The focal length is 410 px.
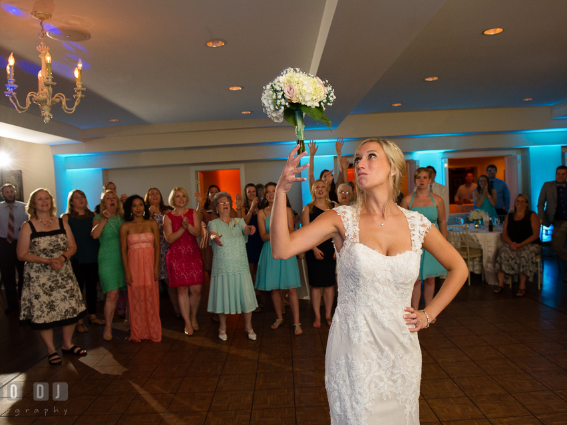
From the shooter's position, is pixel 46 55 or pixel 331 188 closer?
pixel 46 55

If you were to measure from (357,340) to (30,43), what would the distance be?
4243mm

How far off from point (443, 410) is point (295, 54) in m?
3.80

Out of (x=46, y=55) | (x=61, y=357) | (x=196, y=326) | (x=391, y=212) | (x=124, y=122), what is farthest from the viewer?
(x=124, y=122)

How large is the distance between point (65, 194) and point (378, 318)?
31.2 ft

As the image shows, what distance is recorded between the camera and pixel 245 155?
371 inches

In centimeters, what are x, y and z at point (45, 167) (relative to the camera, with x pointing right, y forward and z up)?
(-514, 889, 96)

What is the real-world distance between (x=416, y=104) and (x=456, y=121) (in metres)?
1.42

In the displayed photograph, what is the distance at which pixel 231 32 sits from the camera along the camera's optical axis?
4.01 m

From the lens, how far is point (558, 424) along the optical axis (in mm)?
2721

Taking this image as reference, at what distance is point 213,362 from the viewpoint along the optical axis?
3.99 m

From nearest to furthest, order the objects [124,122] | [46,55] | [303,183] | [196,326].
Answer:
[46,55], [196,326], [124,122], [303,183]

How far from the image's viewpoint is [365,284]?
180 centimetres

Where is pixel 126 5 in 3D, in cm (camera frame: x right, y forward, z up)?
(-128, 336, 169)

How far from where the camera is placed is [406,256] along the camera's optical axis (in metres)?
1.81

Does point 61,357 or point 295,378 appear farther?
point 61,357

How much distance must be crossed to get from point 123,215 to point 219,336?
1849 mm

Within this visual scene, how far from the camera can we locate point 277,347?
14.2 ft

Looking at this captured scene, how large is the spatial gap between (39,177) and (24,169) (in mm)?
311

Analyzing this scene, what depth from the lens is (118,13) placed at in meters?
3.49

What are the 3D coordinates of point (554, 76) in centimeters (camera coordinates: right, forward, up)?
(411, 633, 208)

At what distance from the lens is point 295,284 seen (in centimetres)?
476

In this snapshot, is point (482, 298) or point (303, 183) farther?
point (303, 183)
